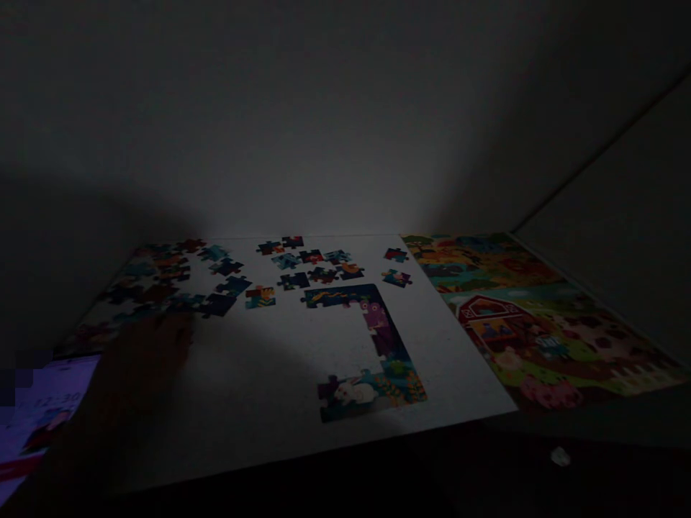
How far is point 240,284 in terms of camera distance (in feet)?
1.317

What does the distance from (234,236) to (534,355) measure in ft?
2.069

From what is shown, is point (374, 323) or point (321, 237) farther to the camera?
point (321, 237)

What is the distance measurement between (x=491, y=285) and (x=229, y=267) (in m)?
0.528

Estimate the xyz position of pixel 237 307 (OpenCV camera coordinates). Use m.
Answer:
(-0.175, 0.104, 0.362)

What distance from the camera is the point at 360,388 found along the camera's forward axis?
0.924ft

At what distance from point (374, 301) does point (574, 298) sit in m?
0.421

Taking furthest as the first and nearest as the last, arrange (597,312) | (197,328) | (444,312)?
1. (597,312)
2. (444,312)
3. (197,328)

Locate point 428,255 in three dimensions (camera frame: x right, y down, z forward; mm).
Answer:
(191, -10, 515)

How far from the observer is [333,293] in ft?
1.315

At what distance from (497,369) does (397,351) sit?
0.475ft

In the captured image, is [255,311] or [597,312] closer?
[255,311]

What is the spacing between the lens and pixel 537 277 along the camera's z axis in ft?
1.635

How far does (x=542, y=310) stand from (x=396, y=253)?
1.005ft

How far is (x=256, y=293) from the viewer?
15.27 inches

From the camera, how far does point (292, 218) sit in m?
0.525

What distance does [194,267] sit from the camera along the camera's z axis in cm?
42.6

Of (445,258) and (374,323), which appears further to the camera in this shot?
(445,258)

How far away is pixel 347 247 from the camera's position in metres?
0.506

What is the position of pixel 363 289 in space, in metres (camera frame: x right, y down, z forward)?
(0.033, 0.075, 0.414)

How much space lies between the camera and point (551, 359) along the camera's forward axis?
339mm

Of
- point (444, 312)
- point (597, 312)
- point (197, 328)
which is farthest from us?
point (597, 312)

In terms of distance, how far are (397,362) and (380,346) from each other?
0.113ft
